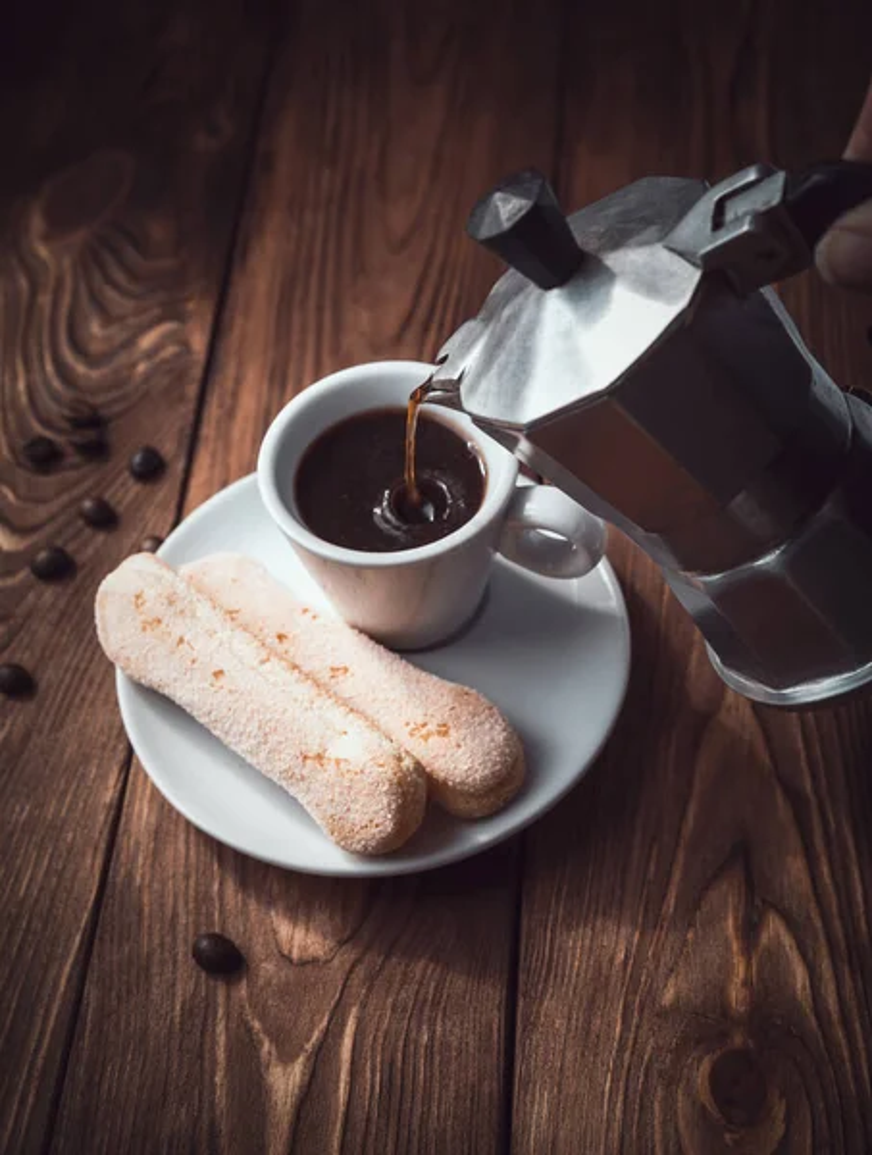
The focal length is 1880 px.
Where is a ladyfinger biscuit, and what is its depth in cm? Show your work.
Location: (378, 686)
Opposite edges: (193, 563), (516, 790)
Size in pixels = sqrt((516 - 193)^2 + (790 - 563)^2) = 395 px
Physical size: about 9.8 cm
Depth = focal length * physical size / size in pixels = 1880 * 9.8 / 395 = 46.6 cm
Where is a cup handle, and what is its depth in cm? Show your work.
Location: (551, 534)
Opposite edges: (507, 513), (601, 559)
Size in pixels = sqrt((601 - 507)^2 + (559 - 513)^2) = 105 px
Physical size: about 2.6 cm
Depth = focal length * physical size / size in pixels = 1880 * 2.6 / 105 = 46.6 cm
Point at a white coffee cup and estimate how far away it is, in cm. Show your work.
Location: (436, 566)
Opposite edges: (266, 443), (578, 574)
Size in pixels = sqrt((578 - 266)^2 + (574 - 443)^2) = 338 px
Physical size: about 8.4 cm
Depth = focal length * physical size / size in pixels = 1880 * 8.4 / 338 = 46.7 cm
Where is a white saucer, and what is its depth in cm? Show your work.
Location: (495, 657)
Opposite edges: (129, 738), (626, 672)
Size in pixels = sqrt((626 - 129)^2 + (738 - 672)^2) = 501 px
Physical size: about 12.7 cm
Depth = focal length * physical size / size in pixels = 1880 * 12.7 / 501 = 47.7 cm
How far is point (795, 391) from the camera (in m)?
0.40
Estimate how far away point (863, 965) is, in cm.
45.6
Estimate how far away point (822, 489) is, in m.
0.42
